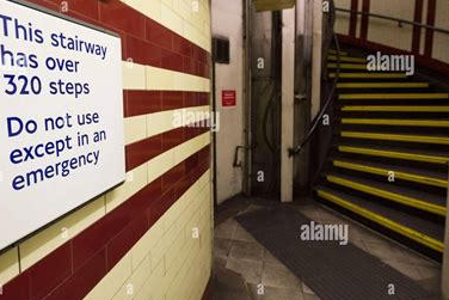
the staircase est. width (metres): 1.2
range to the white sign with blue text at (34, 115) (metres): 0.8
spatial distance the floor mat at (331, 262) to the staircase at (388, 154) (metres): 1.3
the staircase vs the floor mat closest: floor mat
